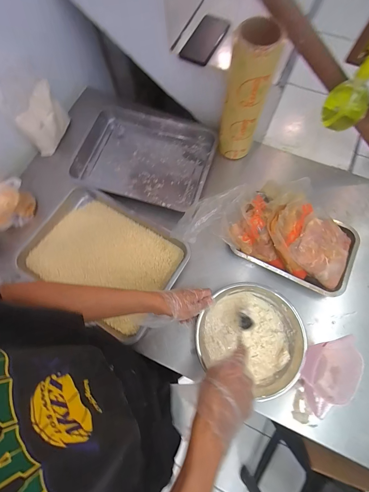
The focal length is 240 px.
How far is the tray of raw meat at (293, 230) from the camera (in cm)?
59.2
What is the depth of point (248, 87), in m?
0.539
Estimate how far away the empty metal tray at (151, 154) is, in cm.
71.8
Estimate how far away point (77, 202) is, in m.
0.597
